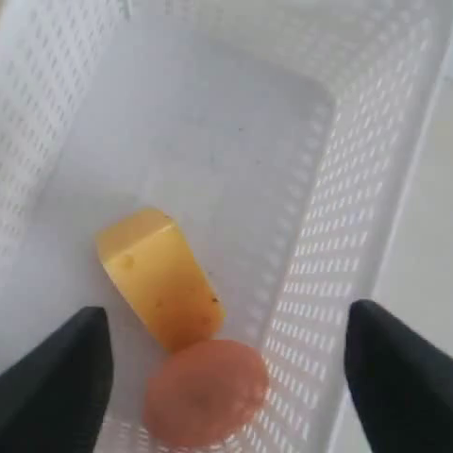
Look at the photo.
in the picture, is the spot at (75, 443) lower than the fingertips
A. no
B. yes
B. yes
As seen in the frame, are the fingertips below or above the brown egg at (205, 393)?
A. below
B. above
B. above
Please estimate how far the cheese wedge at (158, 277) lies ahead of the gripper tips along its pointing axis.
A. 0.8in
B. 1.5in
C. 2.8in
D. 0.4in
C. 2.8in
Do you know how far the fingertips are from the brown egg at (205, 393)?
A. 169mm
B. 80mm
B. 80mm
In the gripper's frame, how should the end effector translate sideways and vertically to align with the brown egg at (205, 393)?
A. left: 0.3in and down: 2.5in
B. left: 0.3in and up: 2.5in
A. left: 0.3in and down: 2.5in
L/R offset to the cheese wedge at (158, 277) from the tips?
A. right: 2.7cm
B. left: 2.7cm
B. left: 2.7cm
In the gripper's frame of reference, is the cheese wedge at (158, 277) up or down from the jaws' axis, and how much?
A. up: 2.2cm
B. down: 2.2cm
B. down: 2.2cm
